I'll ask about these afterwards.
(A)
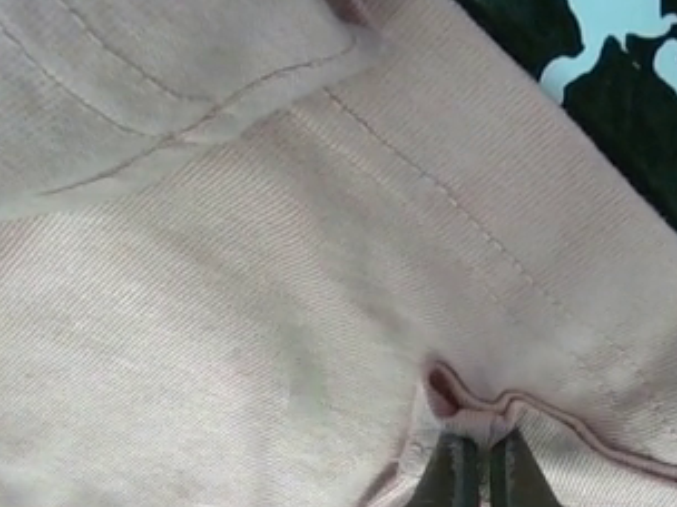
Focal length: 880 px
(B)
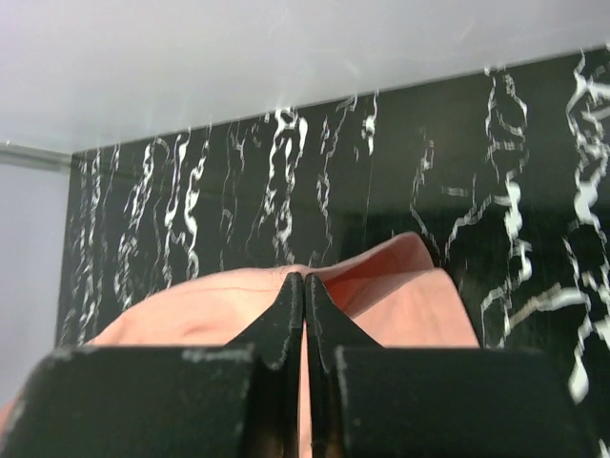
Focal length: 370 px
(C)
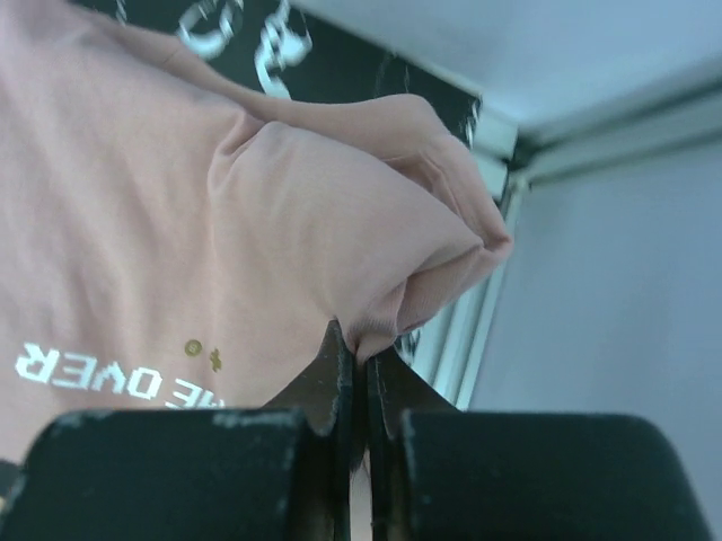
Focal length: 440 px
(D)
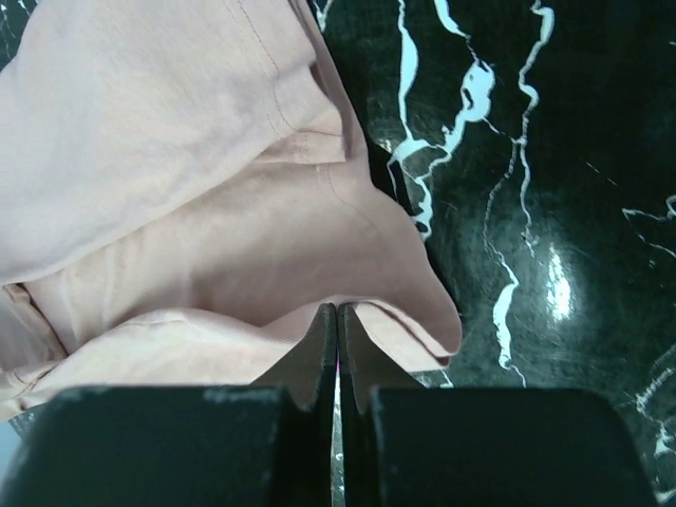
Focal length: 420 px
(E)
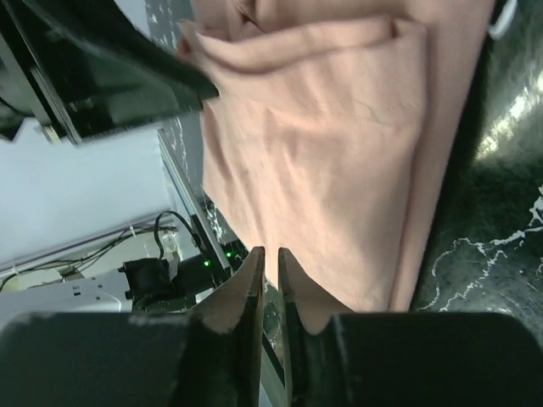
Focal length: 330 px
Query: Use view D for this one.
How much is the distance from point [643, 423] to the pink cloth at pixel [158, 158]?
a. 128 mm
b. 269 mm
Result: b
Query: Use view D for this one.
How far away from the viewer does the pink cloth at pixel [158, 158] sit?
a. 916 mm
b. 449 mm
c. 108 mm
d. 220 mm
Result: d
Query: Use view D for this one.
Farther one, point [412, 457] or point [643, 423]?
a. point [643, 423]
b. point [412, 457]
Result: a
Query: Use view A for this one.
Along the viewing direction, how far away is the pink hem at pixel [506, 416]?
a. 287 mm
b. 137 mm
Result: b
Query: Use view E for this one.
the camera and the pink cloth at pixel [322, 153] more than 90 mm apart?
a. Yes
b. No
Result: a
